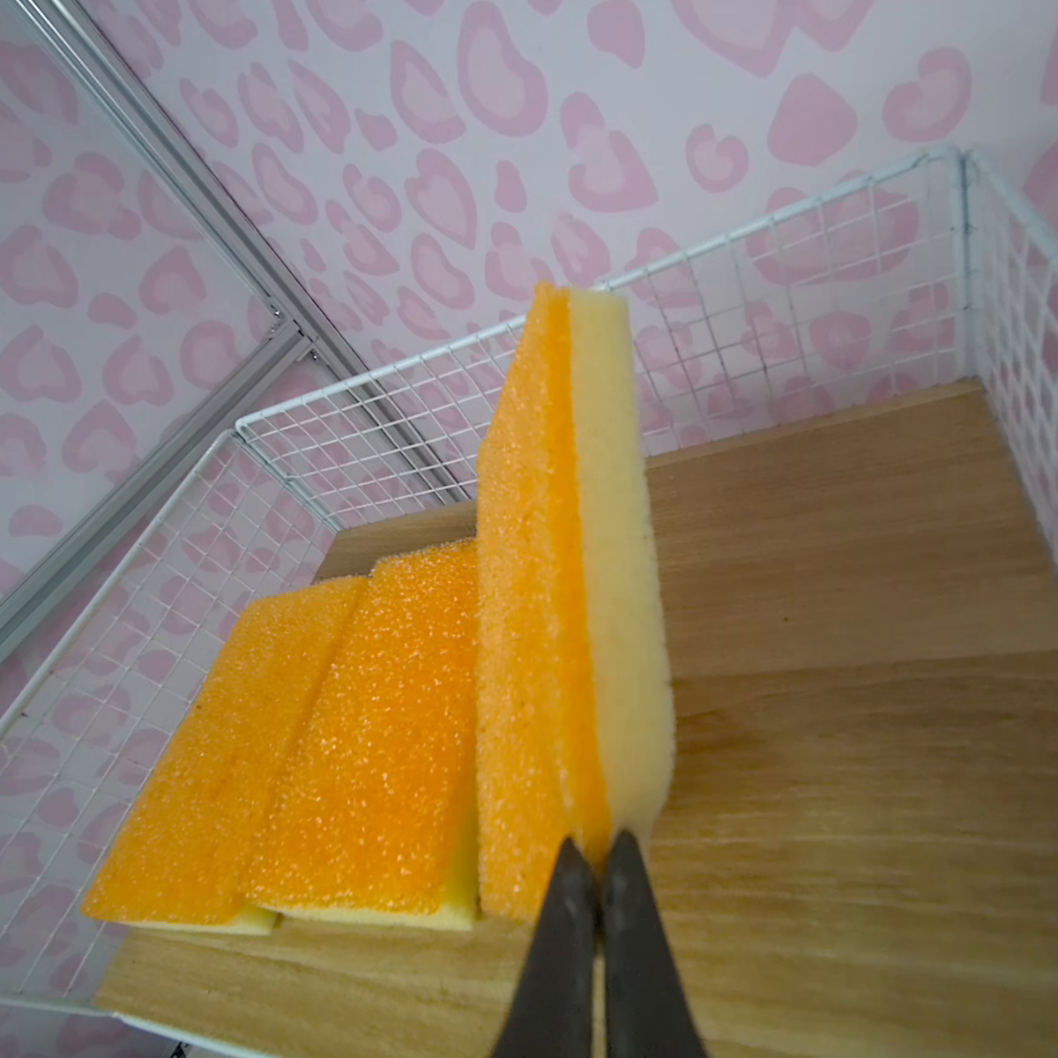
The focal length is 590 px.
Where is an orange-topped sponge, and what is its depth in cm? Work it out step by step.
Position in the image: (171, 875)
Edges: (174, 927), (263, 599)
Size in pixels = sqrt((263 - 174)**2 + (927 - 599)**2) = 340 px
Actual size ~ 11.7 cm
Depth = focal length * actual size / size in pixels = 590 * 11.7 / 340 = 20.3 cm
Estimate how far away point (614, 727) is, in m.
0.091
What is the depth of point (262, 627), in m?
0.248
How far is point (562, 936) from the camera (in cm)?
7.1
